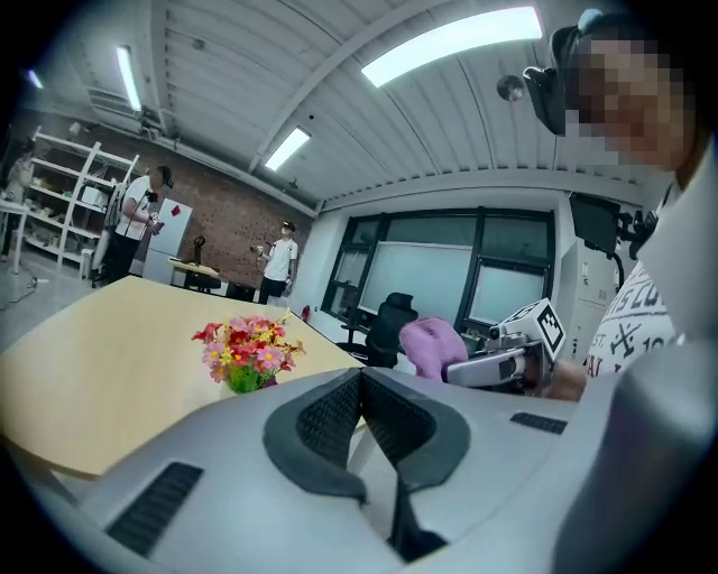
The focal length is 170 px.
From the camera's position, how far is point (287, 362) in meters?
0.268

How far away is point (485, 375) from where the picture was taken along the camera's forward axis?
0.145 m

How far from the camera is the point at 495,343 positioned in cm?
20.2

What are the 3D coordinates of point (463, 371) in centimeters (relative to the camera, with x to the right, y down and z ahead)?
(11.0, 9.0, 15.2)

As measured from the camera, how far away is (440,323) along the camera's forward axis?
20.3 centimetres

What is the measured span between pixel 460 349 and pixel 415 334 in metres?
0.061

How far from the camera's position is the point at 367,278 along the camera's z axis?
334.1cm

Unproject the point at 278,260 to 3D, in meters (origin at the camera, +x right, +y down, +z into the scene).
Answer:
(-1.317, -0.422, 2.598)

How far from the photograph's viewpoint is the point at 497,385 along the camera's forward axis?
13.8 cm

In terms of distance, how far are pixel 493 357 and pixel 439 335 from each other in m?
0.066

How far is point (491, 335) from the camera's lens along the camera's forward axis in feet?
0.696

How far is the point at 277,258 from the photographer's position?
2596 millimetres

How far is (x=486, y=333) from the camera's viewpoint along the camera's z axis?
71.94 inches

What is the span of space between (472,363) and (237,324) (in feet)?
1.078

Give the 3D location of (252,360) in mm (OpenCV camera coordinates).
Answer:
(-147, 103, 201)
